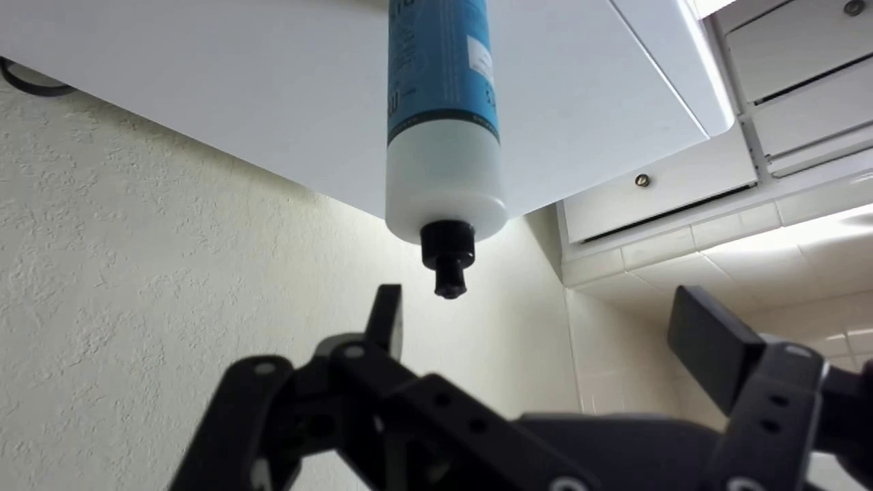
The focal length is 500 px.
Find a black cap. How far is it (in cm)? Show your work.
Position in the image: (447, 236)
Edges: (446, 220), (449, 298)
Apparent span = √((449 − 446)² + (298 − 220)²) = 78 px
Actual span ≈ 3.8 cm
Distance from the camera = focal length × actual span ÷ apparent span = 500 × 3.8 ÷ 78 = 24.4 cm
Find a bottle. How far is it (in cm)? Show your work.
Position in the image: (444, 181)
Edges: (387, 149), (499, 149)
Apparent span = 499 − 387 = 112 px
Actual span ≈ 5.7 cm
Distance from the camera = focal length × actual span ÷ apparent span = 500 × 5.7 ÷ 112 = 25.4 cm
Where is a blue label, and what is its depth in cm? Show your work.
Position in the image: (440, 79)
Edges: (389, 71), (491, 67)
Apparent span = √((491 − 389)² + (71 − 67)²) = 102 px
Actual span ≈ 5.7 cm
Distance from the camera = focal length × actual span ÷ apparent span = 500 × 5.7 ÷ 102 = 27.9 cm
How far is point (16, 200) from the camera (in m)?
0.459
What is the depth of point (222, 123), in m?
0.443
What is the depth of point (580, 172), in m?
0.528
